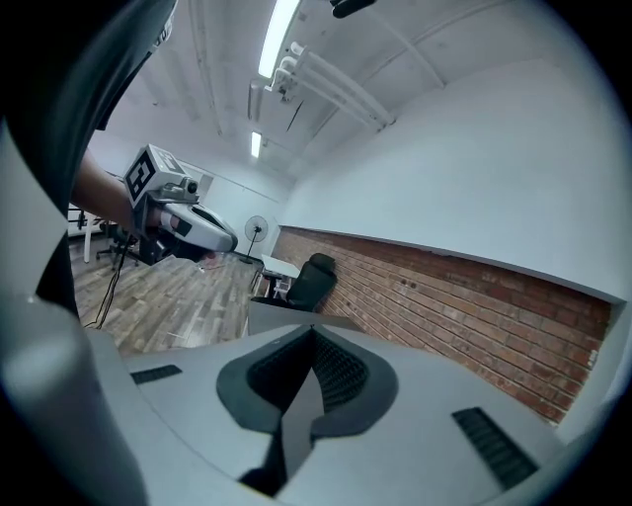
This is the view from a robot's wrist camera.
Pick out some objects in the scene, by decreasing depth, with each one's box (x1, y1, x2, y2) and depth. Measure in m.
- standing fan: [240, 215, 268, 264]; 3.970 m
- fluorescent ceiling light: [251, 131, 261, 158]; 2.429 m
- white desk: [261, 254, 300, 279]; 1.976 m
- black office chair: [309, 253, 335, 273]; 1.615 m
- black office chair: [251, 261, 337, 312]; 1.567 m

